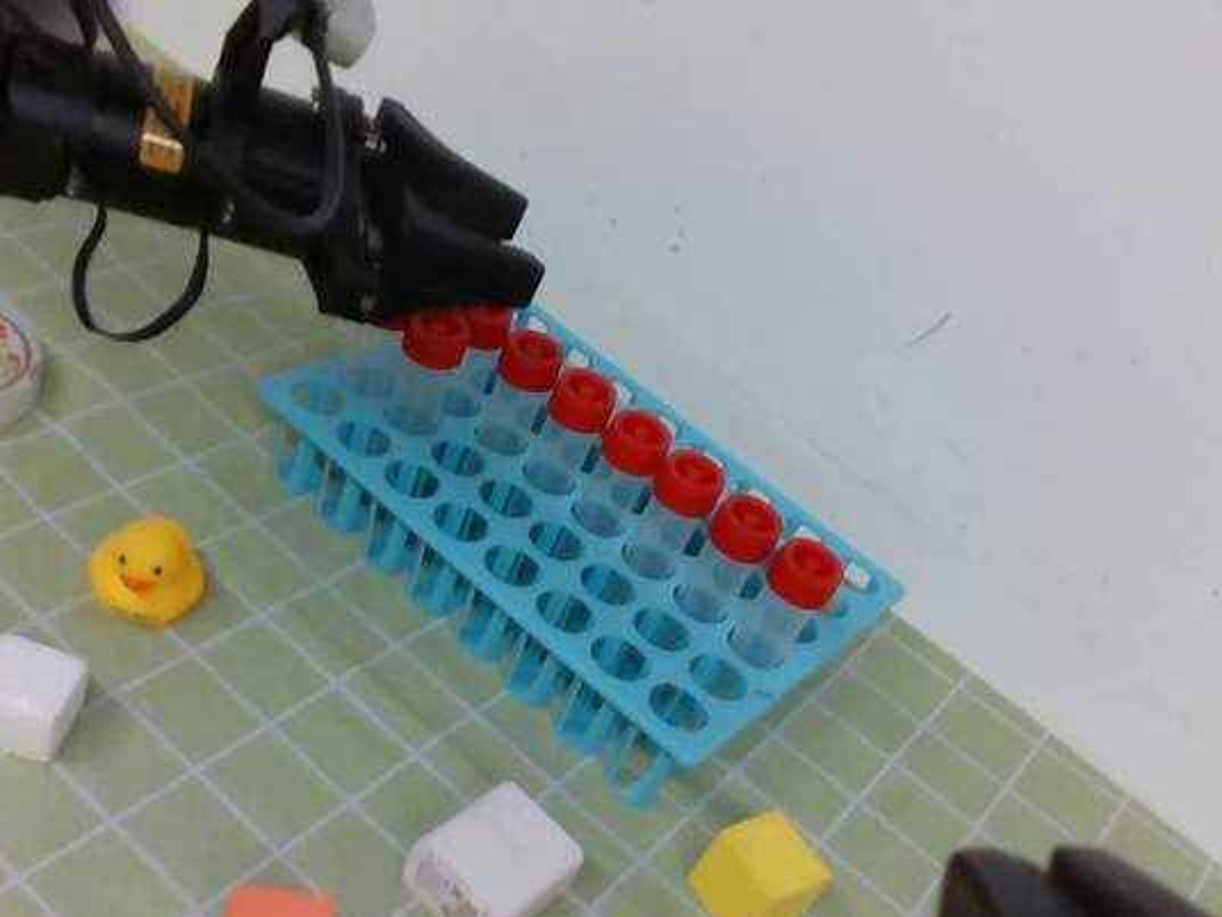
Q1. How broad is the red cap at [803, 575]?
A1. 2.8 cm

